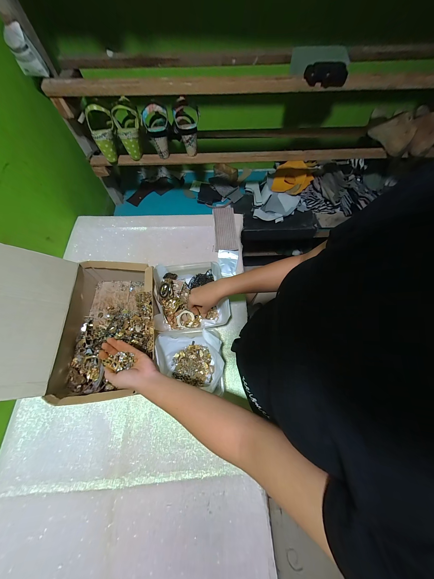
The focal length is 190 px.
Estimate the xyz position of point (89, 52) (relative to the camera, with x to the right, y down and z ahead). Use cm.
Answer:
(-40.2, -74.9, 59.3)

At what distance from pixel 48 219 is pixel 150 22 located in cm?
76.5

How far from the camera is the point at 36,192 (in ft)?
1.79

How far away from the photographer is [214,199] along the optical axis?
3.062 ft

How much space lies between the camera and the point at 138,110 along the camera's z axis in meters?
0.62

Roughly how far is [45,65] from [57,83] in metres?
0.05

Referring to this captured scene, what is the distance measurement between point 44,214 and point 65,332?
0.39m

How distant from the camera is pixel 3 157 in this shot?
0.46m

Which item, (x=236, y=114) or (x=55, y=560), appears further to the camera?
(x=236, y=114)

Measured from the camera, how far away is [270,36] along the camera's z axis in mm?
522

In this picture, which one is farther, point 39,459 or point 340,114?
point 340,114

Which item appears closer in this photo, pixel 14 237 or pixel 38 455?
pixel 38 455

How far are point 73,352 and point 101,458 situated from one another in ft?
0.84

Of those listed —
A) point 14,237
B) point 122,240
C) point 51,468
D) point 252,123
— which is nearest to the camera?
point 51,468

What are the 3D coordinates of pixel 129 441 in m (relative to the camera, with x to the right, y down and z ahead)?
(-0.206, 0.358, 0.443)

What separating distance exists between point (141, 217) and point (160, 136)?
26.4 cm

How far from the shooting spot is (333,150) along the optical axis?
710 millimetres

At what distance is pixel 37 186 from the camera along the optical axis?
548 millimetres

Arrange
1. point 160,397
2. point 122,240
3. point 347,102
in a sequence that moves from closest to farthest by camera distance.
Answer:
point 160,397 → point 122,240 → point 347,102

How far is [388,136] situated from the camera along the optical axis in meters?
0.69

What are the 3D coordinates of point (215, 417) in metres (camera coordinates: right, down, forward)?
(-0.002, 0.208, 0.305)

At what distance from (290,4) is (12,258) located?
2.853ft

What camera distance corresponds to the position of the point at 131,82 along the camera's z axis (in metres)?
0.51
